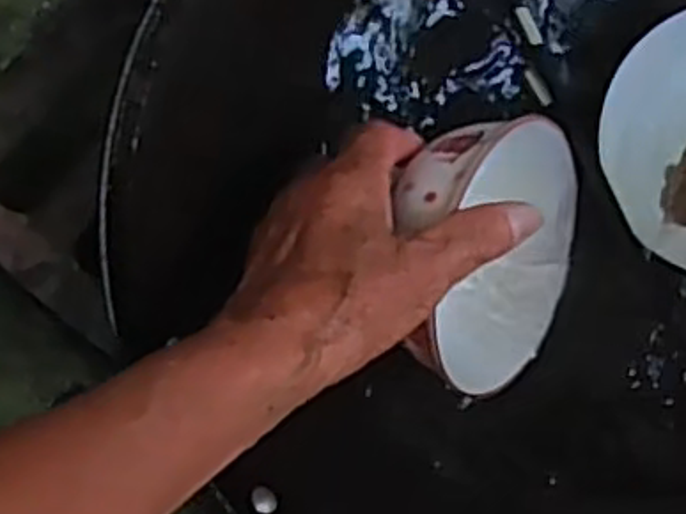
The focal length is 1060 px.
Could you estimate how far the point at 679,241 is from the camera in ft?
1.545

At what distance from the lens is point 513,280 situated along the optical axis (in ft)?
1.715

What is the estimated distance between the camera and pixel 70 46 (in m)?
0.574

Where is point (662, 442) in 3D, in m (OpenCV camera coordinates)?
(0.153, 0.089, 0.494)

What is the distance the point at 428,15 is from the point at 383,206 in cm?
13.8

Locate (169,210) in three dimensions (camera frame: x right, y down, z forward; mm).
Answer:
(-67, -20, 456)

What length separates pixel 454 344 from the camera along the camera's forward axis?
0.514 m

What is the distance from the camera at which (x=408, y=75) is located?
0.513 metres

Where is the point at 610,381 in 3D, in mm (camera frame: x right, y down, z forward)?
(131, 61, 505)

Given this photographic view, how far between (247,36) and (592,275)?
0.198 meters

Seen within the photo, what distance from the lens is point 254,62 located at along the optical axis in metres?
0.475

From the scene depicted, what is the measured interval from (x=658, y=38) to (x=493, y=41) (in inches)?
3.35

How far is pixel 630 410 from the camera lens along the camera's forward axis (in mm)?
501

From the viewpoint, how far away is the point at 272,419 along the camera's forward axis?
1.229 feet

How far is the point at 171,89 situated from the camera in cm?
44.9

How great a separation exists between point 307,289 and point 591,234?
19.1 centimetres

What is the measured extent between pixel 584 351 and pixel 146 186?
216 millimetres
